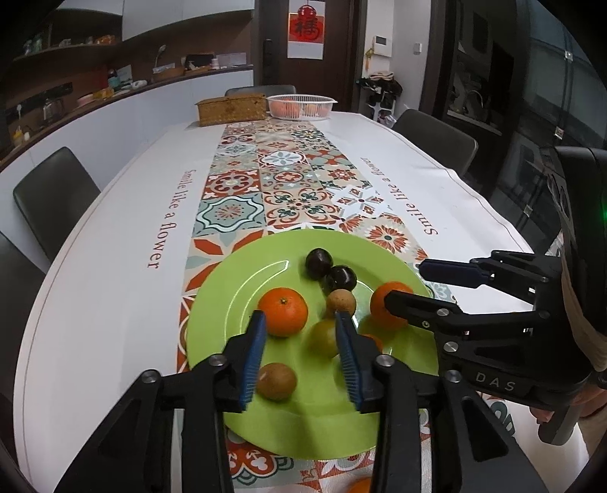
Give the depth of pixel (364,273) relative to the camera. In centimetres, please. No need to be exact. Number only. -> 23
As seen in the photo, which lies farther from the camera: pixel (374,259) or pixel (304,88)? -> pixel (304,88)
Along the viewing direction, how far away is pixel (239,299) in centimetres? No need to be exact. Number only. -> 20
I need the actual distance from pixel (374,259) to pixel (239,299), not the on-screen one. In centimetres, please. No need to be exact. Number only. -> 14
